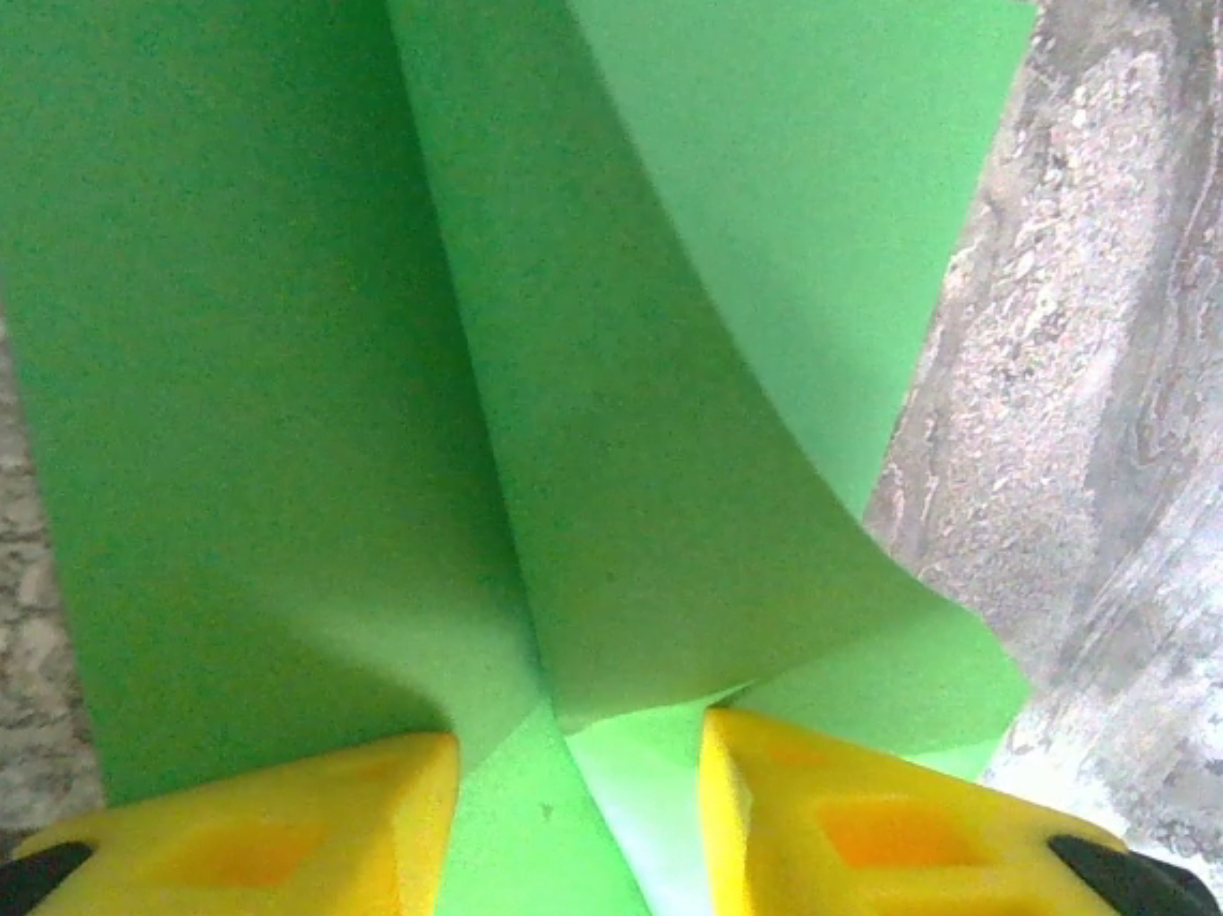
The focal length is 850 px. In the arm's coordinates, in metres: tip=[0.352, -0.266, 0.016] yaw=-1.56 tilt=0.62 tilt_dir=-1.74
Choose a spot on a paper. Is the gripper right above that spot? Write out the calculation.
Paper: at (473, 277)
Where the gripper would land: (531, 724)
Error right in the picture ≈ -0.004 m
Error up in the picture ≈ 0.054 m
Picture right, in the arm's axes = (cos(yaw), sin(yaw)) = (cos(-1.56), sin(-1.56)) = (0.011, -1.000)
Picture up, in the arm's axes = (-sin(yaw), cos(yaw)) = (1.000, 0.011)
Move = error right × picture right + error up × picture up = -0.004 × (0.011, -1.000) + 0.054 × (1.000, 0.011) = (0.054, 0.005) m
Goal = tip + move = (0.352, -0.266) + (0.054, 0.005) = (0.406, -0.261) m
Length of the move = √(0.054² + 0.005²) = 0.054 m
Lined up (within 0.02 m)? 0.054 ≥ 0.02, so no
